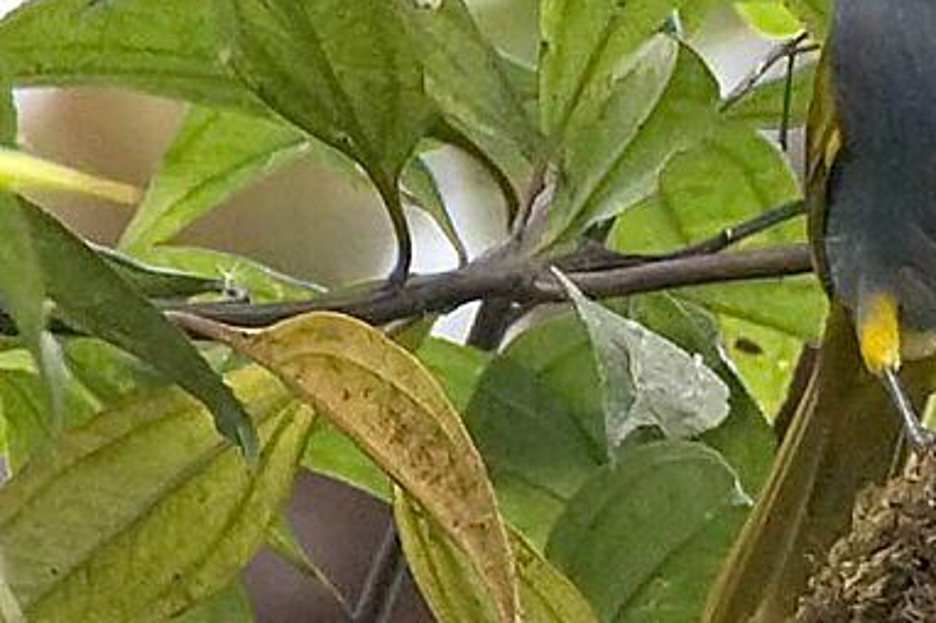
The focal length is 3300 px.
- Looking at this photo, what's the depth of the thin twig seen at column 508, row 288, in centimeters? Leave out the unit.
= 54.2
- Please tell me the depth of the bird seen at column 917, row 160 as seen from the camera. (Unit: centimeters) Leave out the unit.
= 65.7
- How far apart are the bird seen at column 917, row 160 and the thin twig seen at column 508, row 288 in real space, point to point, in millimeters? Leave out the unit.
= 138
